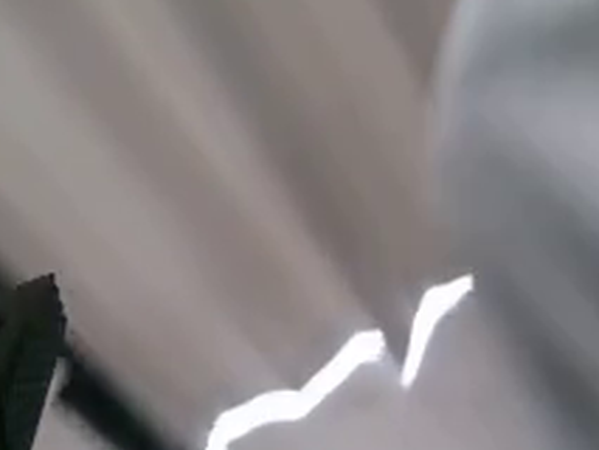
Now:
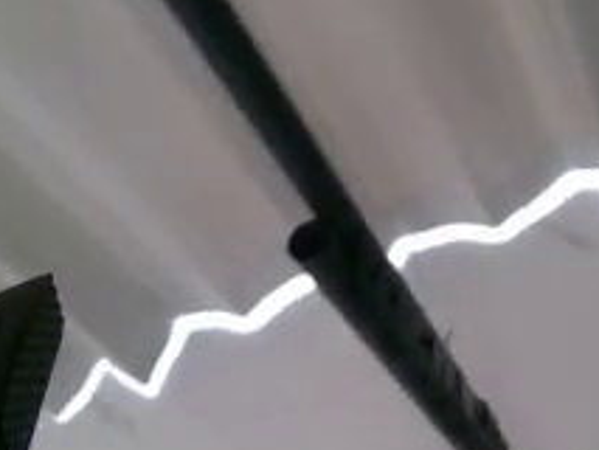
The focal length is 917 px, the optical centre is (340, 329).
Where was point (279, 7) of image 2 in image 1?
[73, 241]
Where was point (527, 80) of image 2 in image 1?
[293, 271]
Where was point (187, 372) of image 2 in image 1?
out of view
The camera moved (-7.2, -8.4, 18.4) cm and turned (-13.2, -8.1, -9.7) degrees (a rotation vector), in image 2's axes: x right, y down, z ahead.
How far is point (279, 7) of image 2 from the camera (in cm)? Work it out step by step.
Match in image 1: (73, 241)
Lens distortion: small
Corrected for the turn = (73, 241) rotated by (13.2, 8.1, 9.7) degrees = (235, -9)
Disparity in x = 235 - 279 = -44 px
Pixels from centre = 235 - 340 = -105 px
Depth = (focal length × move right - pixels from centre × move ahead) / disparity = (917 × (-7.2) - (-105) × 18.4) / (-44) = (-6602.4 - (-1932)) / (-44) = -4670.4 / (-44) = 106.1 cm
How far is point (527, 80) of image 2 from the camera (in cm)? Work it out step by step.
Match in image 1: (293, 271)
Lens distortion: small
Corrected for the turn = (293, 271) rotated by (13.2, 8.1, 9.7) degrees = (453, 56)
Disparity in x = 453 - 527 = -74 px
Pixels from centre = 453 - 340 = 113 px
Depth = (focal length × move right - pixels from centre × move ahead) / disparity = (917 × (-7.2) - 113 × 18.4) / (-74) = (-6602.4 - 2079.2) / (-74) = -8681.6 / (-74) = 117.3 cm
